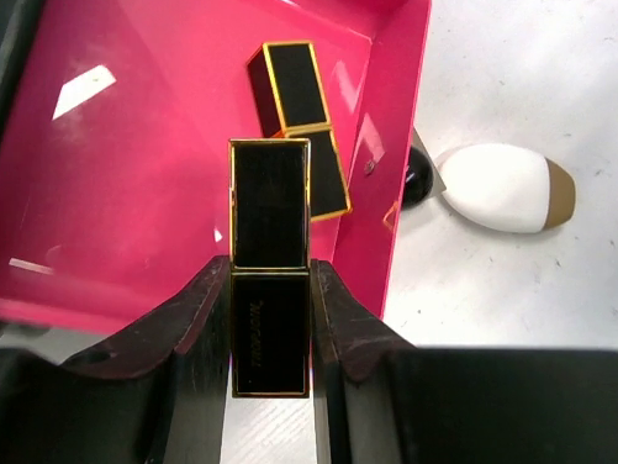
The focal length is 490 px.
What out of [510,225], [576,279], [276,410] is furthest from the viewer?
[576,279]

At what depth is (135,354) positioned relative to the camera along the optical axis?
0.076 meters

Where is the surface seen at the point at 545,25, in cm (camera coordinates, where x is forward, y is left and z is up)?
(39.1, -19.2, 16.7)

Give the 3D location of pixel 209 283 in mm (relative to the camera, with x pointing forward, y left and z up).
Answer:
(118, 24, -12)

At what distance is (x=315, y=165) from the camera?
19.6cm

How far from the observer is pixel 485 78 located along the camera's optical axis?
371 mm

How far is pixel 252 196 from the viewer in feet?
0.442

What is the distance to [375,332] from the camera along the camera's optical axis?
0.291 feet

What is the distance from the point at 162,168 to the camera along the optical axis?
0.192 m

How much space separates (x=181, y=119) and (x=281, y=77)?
0.044 m

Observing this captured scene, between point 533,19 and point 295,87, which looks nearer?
point 295,87

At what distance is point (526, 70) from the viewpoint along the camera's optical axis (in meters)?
0.380

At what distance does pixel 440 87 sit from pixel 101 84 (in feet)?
0.855

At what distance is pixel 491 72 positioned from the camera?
0.374 metres

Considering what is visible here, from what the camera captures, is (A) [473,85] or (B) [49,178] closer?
(B) [49,178]

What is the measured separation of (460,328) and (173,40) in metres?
0.261

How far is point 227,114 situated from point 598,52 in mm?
349
